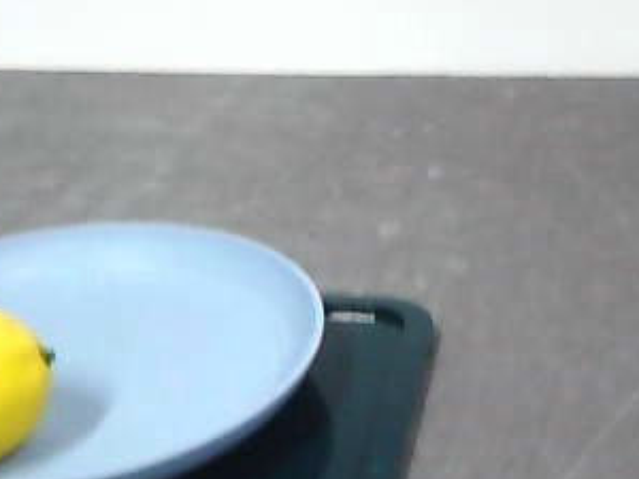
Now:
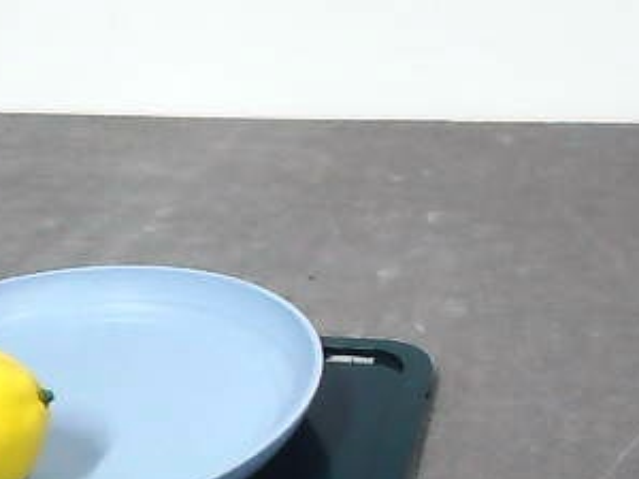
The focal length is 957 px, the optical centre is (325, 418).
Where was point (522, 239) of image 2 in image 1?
[525, 195]
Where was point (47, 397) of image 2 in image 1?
[50, 356]
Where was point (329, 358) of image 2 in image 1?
[330, 316]
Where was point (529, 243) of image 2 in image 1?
[531, 199]
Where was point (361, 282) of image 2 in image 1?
[362, 239]
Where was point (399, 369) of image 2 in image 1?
[400, 326]
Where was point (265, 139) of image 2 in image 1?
[264, 95]
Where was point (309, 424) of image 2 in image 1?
[311, 381]
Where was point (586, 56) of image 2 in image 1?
[590, 7]
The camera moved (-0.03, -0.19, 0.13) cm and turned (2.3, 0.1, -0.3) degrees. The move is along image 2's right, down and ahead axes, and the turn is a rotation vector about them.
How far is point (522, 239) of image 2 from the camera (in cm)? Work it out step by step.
Same point in image 1: (525, 195)
Lens distortion: small
Without the rotation = (525, 195) rotated by (-2.3, -0.1, 0.3) degrees = (523, 236)
Shift in y = 236 − 239 = -3 px, too small to triangulate
Estimated depth ≈ 53.7 cm
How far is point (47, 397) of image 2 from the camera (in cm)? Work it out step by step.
Same point in image 1: (50, 356)
Lens distortion: small
Without the rotation = (50, 356) rotated by (-2.3, -0.1, 0.3) degrees = (49, 393)
Shift in y = 393 − 397 = -4 px, too small to triangulate
Estimated depth ≈ 33.4 cm
